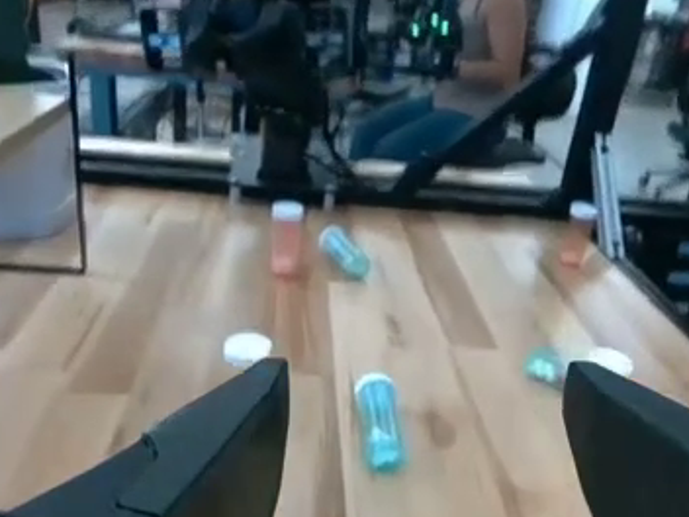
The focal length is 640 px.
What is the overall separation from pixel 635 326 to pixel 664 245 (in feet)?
0.955

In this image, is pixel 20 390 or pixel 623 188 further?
pixel 623 188

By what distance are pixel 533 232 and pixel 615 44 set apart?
22.4cm

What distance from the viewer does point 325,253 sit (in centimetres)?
62.8

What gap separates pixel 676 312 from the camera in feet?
1.924

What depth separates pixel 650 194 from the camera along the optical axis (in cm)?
79.9

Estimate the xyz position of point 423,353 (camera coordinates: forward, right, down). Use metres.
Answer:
(0.478, 0.061, 0.072)

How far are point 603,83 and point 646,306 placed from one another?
26.9 centimetres

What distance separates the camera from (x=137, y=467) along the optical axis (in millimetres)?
67

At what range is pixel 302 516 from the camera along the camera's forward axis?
323 millimetres

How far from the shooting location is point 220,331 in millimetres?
478

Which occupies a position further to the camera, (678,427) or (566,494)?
(566,494)

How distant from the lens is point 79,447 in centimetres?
35.5

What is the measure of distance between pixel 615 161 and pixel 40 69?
604mm

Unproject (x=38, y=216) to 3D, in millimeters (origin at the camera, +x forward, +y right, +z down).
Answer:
(589, -276, -38)

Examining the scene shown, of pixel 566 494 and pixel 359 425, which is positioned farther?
pixel 359 425

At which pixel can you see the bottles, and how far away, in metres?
(378,420), 0.384 metres

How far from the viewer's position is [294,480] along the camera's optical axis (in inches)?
13.61
